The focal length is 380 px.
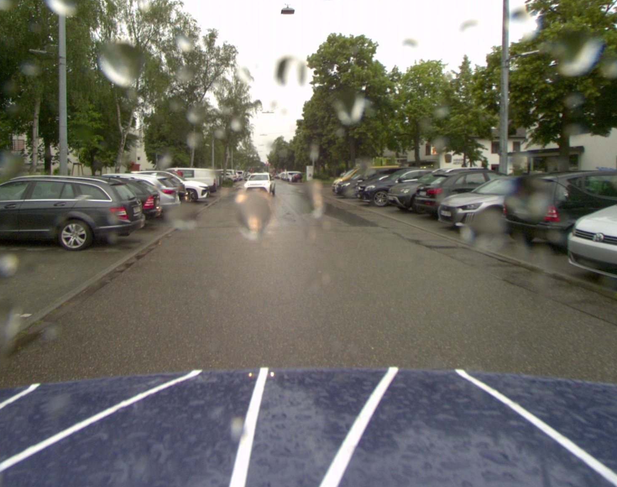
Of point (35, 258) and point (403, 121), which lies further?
point (403, 121)

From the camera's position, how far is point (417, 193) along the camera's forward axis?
1362cm

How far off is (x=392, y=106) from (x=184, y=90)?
18.7 m

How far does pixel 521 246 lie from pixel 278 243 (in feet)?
17.5

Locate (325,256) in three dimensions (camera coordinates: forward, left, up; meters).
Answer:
(7.80, -0.29, -0.22)

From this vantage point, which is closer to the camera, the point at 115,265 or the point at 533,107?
the point at 115,265

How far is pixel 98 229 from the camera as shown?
7036mm

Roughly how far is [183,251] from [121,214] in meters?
1.57

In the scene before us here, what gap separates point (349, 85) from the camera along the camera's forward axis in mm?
28641

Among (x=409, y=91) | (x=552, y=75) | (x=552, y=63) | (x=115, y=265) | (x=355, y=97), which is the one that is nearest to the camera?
(x=115, y=265)

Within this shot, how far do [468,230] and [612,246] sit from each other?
4.60m

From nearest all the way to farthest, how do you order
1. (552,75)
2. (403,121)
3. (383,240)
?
(383,240) → (552,75) → (403,121)

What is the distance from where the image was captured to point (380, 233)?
10896 mm

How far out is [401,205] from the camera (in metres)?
14.8

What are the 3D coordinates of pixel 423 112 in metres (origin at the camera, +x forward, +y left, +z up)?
(33.02, -9.79, 11.40)

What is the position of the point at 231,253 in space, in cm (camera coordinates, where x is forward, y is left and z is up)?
(796, 163, -21)

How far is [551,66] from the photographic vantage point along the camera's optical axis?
53.7 ft

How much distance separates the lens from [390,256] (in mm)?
8074

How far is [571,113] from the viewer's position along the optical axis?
1905cm

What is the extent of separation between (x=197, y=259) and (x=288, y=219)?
20.5ft

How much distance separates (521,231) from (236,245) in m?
5.94

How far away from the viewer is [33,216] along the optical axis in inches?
267

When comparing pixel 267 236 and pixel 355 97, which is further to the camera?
pixel 355 97
